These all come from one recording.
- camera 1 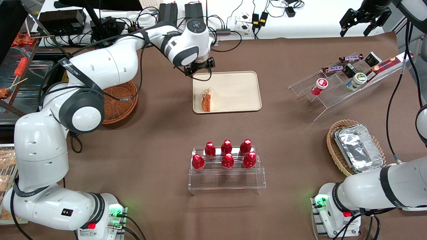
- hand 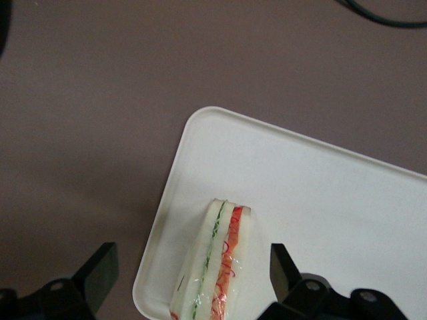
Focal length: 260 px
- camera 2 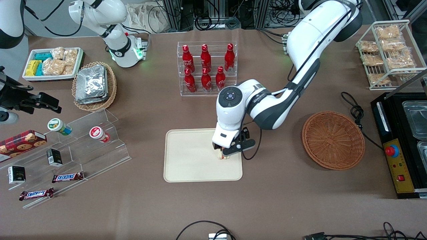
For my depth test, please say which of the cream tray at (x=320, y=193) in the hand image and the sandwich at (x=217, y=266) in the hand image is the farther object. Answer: the cream tray
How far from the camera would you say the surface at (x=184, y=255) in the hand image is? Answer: 31.7 centimeters
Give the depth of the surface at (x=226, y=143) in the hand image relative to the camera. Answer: 31.7 centimeters
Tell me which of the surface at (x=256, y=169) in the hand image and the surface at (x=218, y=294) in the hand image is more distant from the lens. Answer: the surface at (x=256, y=169) in the hand image
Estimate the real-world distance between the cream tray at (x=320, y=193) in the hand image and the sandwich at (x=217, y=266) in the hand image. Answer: 15.8 centimeters
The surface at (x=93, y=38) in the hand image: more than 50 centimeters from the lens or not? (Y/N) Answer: N
